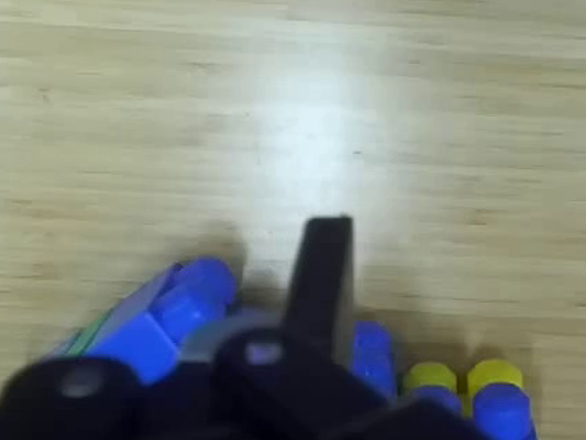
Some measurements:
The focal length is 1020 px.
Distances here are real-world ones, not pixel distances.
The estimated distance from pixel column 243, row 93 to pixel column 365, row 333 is 127mm.
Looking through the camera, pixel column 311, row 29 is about 471mm away.
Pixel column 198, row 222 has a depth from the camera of 504mm.
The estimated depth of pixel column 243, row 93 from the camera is 483mm.
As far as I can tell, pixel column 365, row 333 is 487mm from the camera.
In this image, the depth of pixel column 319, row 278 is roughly 136mm.
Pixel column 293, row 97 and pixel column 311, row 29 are 33mm apart.
